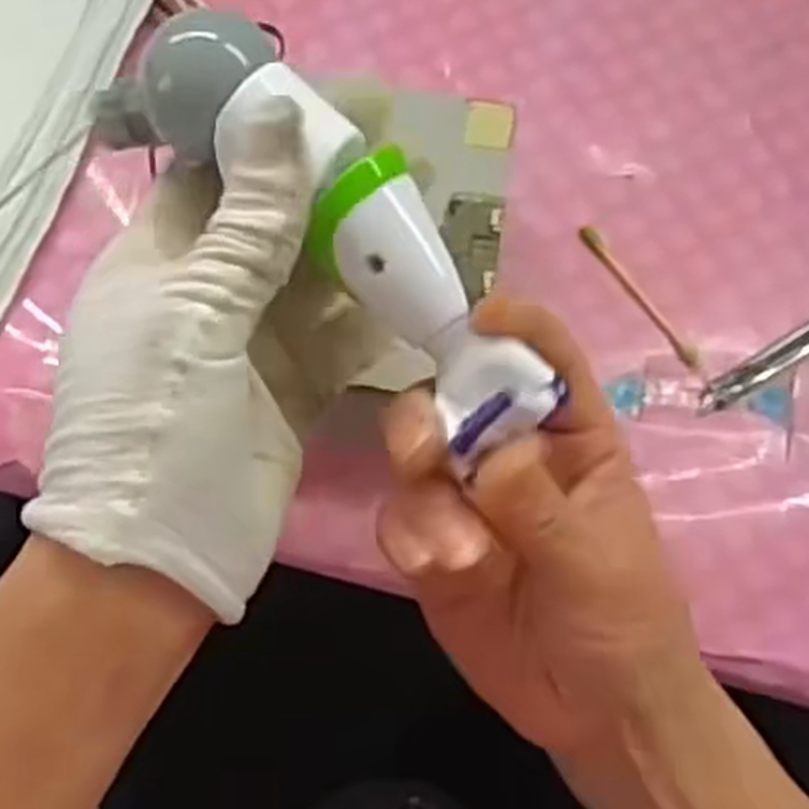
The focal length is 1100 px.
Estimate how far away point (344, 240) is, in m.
0.262
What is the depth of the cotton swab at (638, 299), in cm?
43.7
